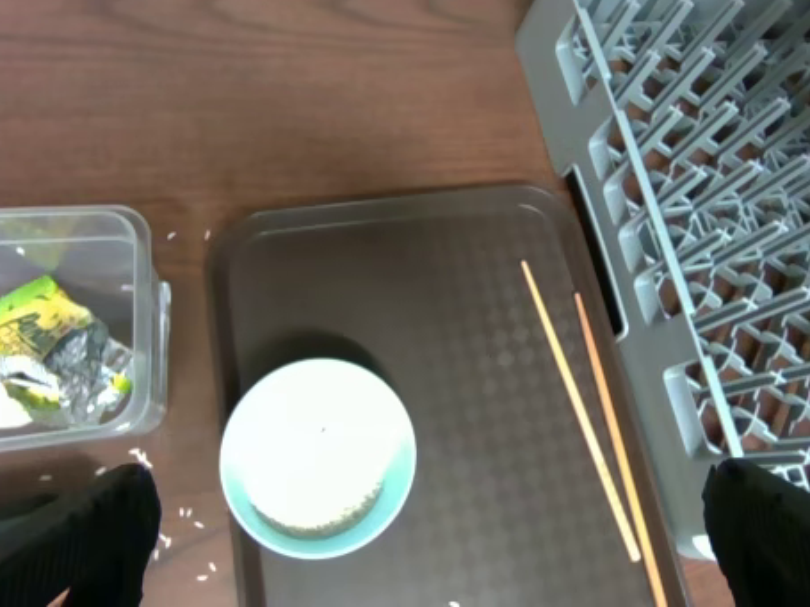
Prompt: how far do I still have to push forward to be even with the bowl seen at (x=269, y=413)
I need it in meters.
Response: About 0.232 m.

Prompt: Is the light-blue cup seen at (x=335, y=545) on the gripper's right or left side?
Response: Left.

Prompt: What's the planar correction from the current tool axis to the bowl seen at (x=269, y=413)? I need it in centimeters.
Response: Left: 10.6 cm, down: 16.9 cm.

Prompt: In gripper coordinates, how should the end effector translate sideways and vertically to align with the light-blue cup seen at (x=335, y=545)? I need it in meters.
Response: Left: 0.059 m, down: 0.225 m.

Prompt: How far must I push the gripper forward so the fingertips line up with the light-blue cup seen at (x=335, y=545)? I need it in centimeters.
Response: About 17.6 cm.

